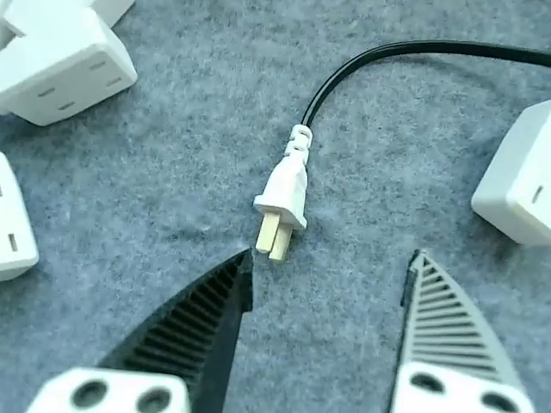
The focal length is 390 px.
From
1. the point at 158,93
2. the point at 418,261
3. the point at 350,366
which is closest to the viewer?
the point at 418,261

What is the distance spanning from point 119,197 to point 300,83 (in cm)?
8.9

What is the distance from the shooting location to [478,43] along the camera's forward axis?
0.16m

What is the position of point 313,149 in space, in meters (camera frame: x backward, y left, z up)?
(-0.161, -0.016, 0.024)

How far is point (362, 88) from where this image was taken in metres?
0.17

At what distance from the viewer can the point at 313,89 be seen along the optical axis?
166 mm

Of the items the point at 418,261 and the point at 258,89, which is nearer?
the point at 418,261

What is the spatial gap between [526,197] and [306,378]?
0.10 m

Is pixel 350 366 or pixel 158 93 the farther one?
pixel 158 93

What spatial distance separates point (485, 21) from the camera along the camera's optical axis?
17.4cm

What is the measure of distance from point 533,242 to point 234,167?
0.12 metres

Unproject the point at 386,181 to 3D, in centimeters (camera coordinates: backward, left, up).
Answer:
(-15.8, -4.5, 1.0)

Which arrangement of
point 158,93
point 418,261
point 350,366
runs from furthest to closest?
1. point 158,93
2. point 350,366
3. point 418,261

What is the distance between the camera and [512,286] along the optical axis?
150mm

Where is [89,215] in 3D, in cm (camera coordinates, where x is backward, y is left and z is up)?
(-15.6, 7.4, -0.3)

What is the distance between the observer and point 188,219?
155mm

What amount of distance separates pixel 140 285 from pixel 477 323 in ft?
0.38

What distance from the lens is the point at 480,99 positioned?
16.6 centimetres

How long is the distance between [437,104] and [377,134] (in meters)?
0.03

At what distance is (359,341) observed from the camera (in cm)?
14.5

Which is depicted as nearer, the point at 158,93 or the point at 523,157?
the point at 523,157

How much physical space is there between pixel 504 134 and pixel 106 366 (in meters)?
0.17

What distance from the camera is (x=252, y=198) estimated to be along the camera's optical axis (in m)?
0.16
